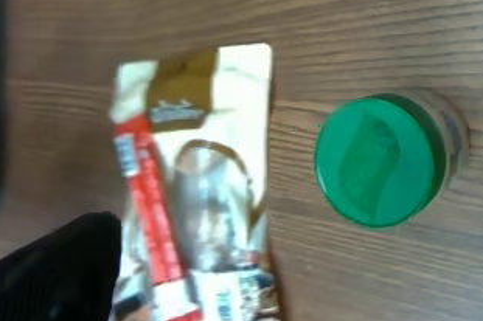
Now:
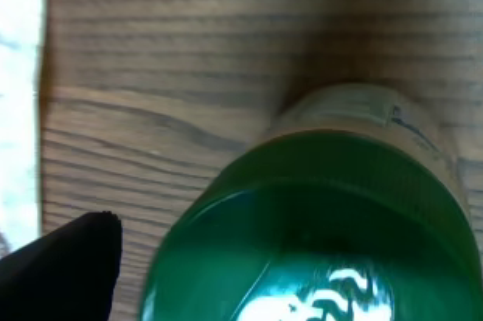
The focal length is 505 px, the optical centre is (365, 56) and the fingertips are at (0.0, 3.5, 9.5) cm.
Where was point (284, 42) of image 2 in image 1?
[381, 71]
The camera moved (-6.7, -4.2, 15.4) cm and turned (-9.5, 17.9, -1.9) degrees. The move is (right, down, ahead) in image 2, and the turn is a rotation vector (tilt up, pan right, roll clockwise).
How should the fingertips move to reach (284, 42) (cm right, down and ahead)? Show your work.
Match in image 1: (381, 71)
Lens distortion: small
With the camera's turn undone = (381, 71) rotated by (9.5, -17.9, 1.9) degrees = (219, -17)
Disparity in x = 219 - 284 = -65 px
Pixels from centre = 219 - 365 = -146 px
Depth = (focal length × move right - pixels from centre × move ahead) / disparity = (505 × (-6.7) - (-146) × 15.4) / (-65) = (-3383.5 - (-2248.4)) / (-65) = -1135.1 / (-65) = 17.5 cm
Right of the camera = (x - centre x) × depth / focal length = (284 - 365) × 17.5 / 505 = -2.8 cm
Down from the camera = (y - centre y) × depth / focal length = (42 - 56) × 17.5 / 505 = -0.5 cm
Offset = (right, down, depth) - fingertips = (-2.8, -0.5, 17.5) - (0.0, 3.5, 9.5) = (-2.8, -4.0, 8.0) cm
Between the fingers? no
